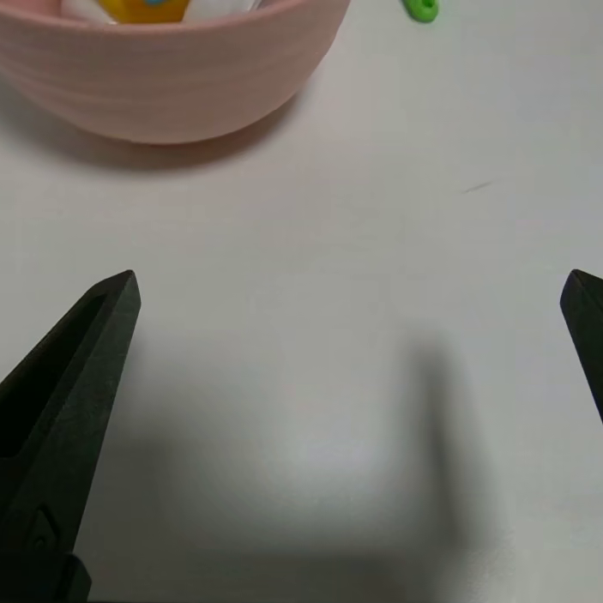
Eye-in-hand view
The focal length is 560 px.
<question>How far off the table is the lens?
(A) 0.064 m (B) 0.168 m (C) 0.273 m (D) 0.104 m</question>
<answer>(B)</answer>
